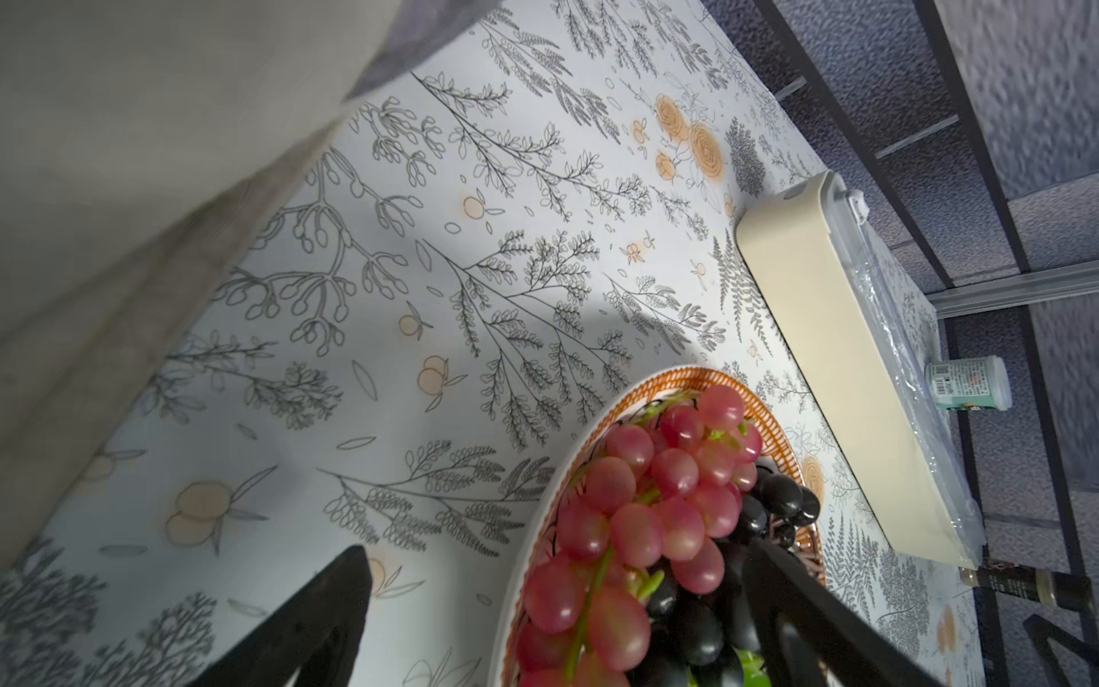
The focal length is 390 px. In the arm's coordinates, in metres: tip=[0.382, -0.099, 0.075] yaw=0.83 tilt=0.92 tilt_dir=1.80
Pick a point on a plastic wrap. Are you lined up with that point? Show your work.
Plastic wrap: at (849, 232)
Where the gripper would land if lowered straight down: (518, 545)
Offset right in the picture ≈ 0.224 m
Offset up in the picture ≈ 0.151 m
Picture right, in the arm's axes = (cos(yaw), sin(yaw)) = (cos(0.83), sin(0.83)) = (0.675, 0.738)
Picture up, in the arm's axes = (-sin(yaw), cos(yaw)) = (-0.738, 0.675)
Move = offset right * picture right + offset up * picture up = 0.224 * (0.675, 0.738) + 0.151 * (-0.738, 0.675) = (0.040, 0.267) m
Goal = tip + move = (0.382, -0.099) + (0.040, 0.267) = (0.422, 0.168) m
Distance to move = sqrt(0.040^2 + 0.267^2) = 0.270 m
Lined up (within 0.02 m)? 0.270 >= 0.02, so no
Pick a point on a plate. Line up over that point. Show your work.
Plate: at (692, 378)
Where the gripper would land if lowered straight down: (518, 545)
Offset right in the picture ≈ 0.088 m
Offset up in the picture ≈ 0.053 m
Picture right, in the arm's axes = (cos(yaw), sin(yaw)) = (cos(0.83), sin(0.83)) = (0.675, 0.738)
Picture up, in the arm's axes = (-sin(yaw), cos(yaw)) = (-0.738, 0.675)
Move = offset right * picture right + offset up * picture up = 0.088 * (0.675, 0.738) + 0.053 * (-0.738, 0.675) = (0.020, 0.101) m
Goal = tip + move = (0.382, -0.099) + (0.020, 0.101) = (0.402, 0.002) m
Distance to move = sqrt(0.020^2 + 0.101^2) = 0.103 m
Lined up before moving (within 0.02 m)? 0.103 >= 0.02, so no
